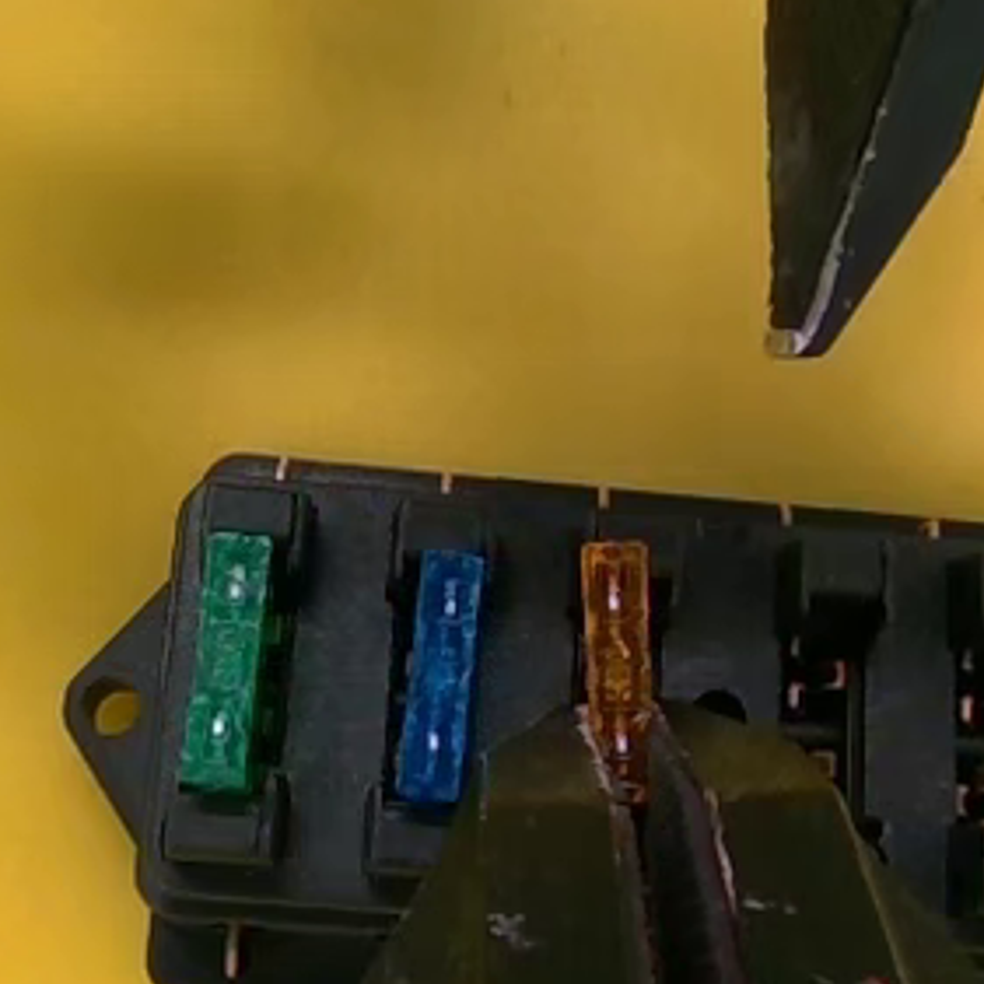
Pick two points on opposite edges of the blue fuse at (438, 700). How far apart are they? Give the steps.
Physical span: about 2.2 cm
Edges: (426, 809), (455, 552)
Span in the image = sqrt((455 - 426)^2 + (809 - 552)^2) = 259 px
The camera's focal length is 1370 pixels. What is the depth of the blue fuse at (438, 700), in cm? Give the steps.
Depth = focal length * physical span / span in the image = 1370 * 2.2 / 259 = 11.6 cm
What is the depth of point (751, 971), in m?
0.07
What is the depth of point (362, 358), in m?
0.14
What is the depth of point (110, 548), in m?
0.14
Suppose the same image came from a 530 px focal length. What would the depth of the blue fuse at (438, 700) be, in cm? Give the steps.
Depth = focal length * physical span / span in the image = 530 * 2.2 / 259 = 4.5 cm
